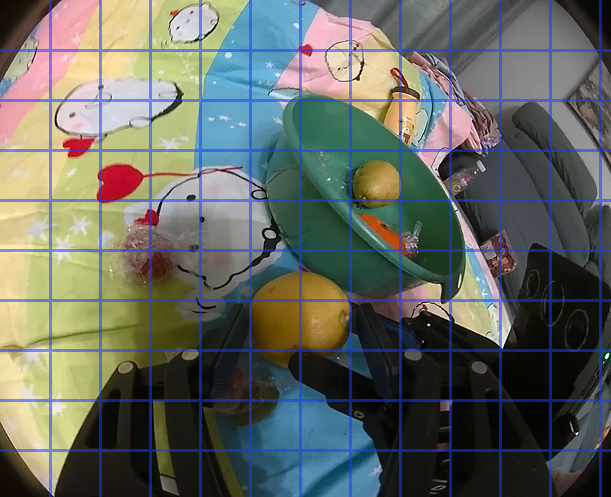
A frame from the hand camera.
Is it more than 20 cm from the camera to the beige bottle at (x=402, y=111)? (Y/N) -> Y.
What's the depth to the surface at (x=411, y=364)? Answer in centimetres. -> 7.0 cm.
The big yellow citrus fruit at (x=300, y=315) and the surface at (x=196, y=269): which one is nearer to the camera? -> The big yellow citrus fruit at (x=300, y=315).
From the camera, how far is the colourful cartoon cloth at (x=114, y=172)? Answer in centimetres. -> 13.0 cm.
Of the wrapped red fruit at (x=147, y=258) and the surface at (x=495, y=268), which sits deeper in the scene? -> The surface at (x=495, y=268).
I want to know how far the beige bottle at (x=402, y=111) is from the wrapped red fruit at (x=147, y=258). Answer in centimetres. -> 50.2 cm.
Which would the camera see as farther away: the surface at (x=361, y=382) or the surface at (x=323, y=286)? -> The surface at (x=323, y=286).
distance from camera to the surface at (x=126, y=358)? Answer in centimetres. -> 8.7 cm.
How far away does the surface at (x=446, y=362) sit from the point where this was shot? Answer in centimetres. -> 11.5 cm.
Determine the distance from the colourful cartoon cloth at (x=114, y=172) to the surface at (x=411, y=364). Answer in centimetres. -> 22.1 cm.
